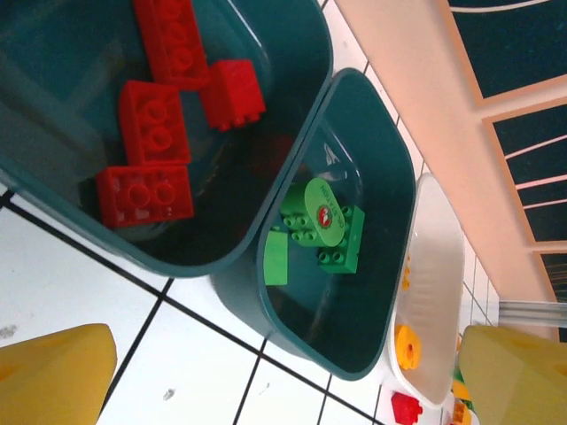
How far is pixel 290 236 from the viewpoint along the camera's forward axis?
314 millimetres

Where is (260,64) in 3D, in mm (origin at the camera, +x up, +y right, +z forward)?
(132, -18, 307)

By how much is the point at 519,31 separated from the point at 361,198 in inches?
10.03

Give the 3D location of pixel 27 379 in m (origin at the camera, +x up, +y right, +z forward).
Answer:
(-0.030, -0.047, 0.064)

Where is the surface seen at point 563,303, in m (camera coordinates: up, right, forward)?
(-0.201, 0.639, 0.786)

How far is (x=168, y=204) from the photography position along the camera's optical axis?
20.8 cm

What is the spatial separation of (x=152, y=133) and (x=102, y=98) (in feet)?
0.12

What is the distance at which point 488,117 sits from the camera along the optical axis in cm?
48.2

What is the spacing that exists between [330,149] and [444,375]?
28.5 centimetres

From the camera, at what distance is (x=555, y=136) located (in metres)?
0.47

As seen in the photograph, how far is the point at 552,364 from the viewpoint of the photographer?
0.07 m

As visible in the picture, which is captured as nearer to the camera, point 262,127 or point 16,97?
point 16,97

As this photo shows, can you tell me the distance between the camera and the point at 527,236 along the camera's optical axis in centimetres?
64.9

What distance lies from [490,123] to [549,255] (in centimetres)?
35.8

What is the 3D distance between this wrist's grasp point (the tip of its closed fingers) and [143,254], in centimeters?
8.4

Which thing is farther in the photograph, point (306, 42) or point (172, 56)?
point (306, 42)

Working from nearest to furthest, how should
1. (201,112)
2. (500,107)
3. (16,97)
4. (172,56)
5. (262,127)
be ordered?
1. (16,97)
2. (172,56)
3. (201,112)
4. (262,127)
5. (500,107)

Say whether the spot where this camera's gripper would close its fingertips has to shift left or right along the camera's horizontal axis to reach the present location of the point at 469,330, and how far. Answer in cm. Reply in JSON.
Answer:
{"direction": "right", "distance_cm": 4.8}

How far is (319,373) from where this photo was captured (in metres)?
0.33

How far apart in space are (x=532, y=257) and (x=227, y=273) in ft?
2.34

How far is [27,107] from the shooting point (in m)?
0.18

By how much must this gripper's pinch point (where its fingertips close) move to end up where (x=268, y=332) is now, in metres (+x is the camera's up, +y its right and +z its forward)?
(-0.045, -0.010, 0.140)

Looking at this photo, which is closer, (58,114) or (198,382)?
(58,114)

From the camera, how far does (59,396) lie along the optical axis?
73 mm

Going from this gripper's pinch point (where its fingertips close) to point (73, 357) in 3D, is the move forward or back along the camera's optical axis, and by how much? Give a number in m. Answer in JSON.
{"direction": "back", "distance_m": 0.017}

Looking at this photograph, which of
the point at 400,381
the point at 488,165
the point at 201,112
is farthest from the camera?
the point at 488,165

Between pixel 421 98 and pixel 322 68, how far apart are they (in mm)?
274
